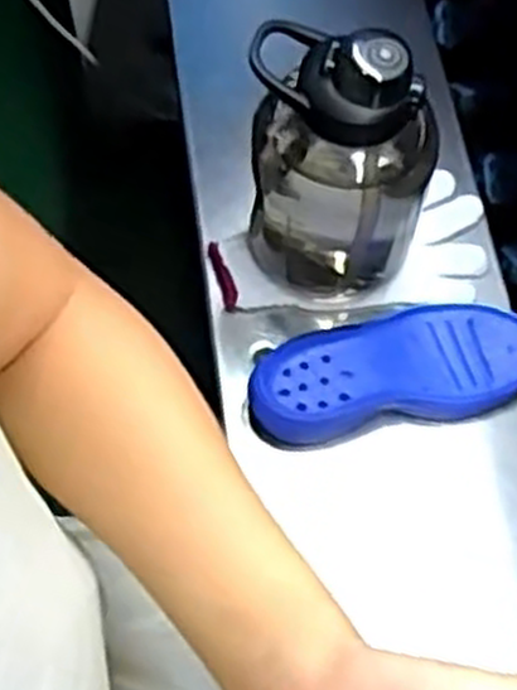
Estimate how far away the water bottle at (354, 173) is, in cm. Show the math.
Opposite edges: (343, 34), (343, 294)
Actual span: about 18.2 cm
Span in the image = 294 - 34 = 260 px
Focal length: about 1000 px
Distance = focal length * actual span / span in the image = 1000 * 18.2 / 260 = 70.0 cm
